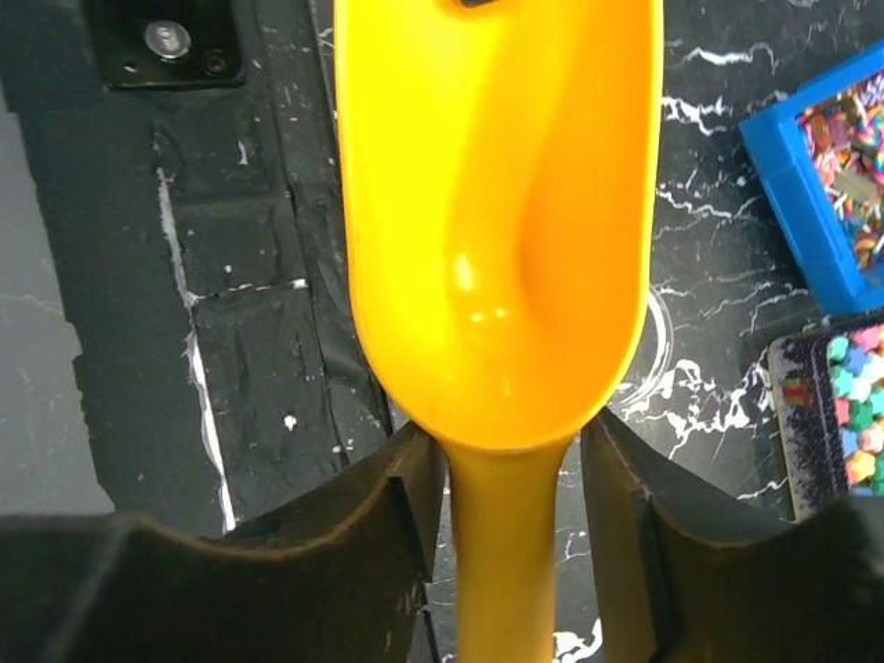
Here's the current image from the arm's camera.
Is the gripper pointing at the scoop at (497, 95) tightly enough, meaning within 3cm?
no
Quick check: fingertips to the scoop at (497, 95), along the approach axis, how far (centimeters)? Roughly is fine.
approximately 3cm
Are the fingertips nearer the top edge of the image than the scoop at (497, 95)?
no
